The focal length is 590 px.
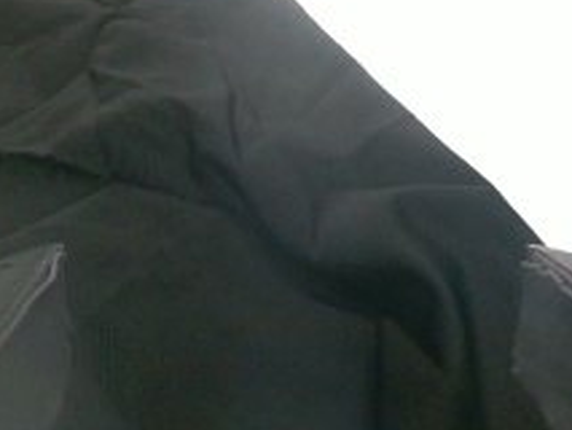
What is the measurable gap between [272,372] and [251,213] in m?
0.051

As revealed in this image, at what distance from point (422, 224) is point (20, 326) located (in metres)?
0.127

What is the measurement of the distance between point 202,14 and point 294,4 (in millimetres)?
37

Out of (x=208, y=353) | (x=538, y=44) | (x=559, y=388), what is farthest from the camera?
(x=538, y=44)

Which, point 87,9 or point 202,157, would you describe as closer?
point 202,157

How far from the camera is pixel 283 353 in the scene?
169 mm

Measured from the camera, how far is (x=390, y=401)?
16.0 centimetres

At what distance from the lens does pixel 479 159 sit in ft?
0.622

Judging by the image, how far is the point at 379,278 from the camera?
0.170 meters

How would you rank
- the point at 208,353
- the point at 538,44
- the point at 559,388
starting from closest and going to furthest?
the point at 559,388 → the point at 208,353 → the point at 538,44

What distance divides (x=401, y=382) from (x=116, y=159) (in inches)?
4.61

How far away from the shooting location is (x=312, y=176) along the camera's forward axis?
0.615 feet

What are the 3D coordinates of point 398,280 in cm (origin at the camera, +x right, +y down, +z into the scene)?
(3.2, 1.9, 16.9)

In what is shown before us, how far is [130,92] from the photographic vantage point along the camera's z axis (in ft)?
0.686

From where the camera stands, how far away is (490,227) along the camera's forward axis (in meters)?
0.173

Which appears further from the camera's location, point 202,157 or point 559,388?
point 202,157

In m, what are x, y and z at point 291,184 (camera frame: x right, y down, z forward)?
(0.001, -0.010, 0.187)

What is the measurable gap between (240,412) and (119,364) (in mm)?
40

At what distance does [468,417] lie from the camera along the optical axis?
14.9 centimetres

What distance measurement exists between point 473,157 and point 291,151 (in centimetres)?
5.7

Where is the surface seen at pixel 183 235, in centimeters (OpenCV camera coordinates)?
(-3.4, 0.7, 18.9)

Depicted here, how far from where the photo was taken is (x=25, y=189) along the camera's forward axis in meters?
0.199

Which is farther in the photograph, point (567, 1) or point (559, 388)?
point (567, 1)
